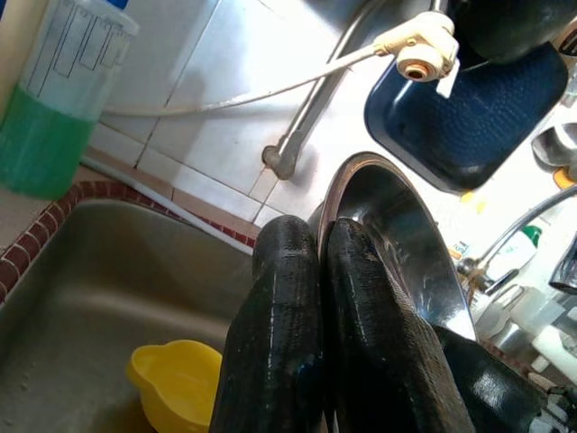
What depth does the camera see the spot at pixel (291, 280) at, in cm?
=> 6.6
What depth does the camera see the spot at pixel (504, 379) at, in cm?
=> 19.2
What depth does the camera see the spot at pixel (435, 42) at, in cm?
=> 32.7
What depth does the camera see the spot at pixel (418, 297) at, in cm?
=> 22.5
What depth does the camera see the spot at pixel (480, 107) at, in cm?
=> 53.4
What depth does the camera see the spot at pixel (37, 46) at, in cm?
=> 26.4
